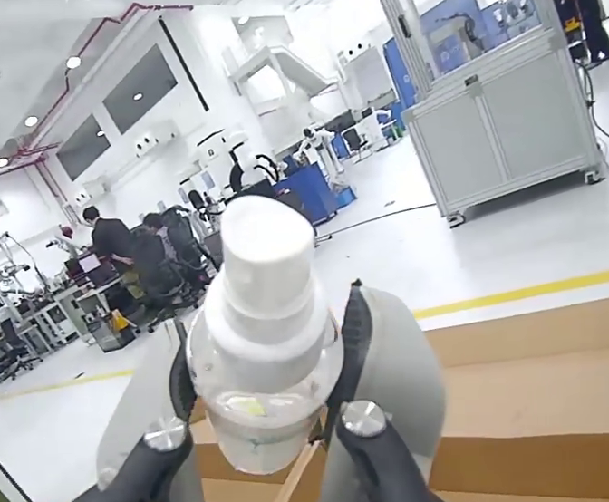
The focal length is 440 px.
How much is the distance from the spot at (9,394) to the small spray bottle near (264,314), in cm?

around 616.3 centimetres

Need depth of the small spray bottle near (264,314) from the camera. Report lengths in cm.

around 8.6 centimetres

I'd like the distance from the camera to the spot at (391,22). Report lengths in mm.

around 2860 millimetres

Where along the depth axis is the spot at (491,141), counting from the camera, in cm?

around 262.5 centimetres

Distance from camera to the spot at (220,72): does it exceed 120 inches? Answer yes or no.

yes

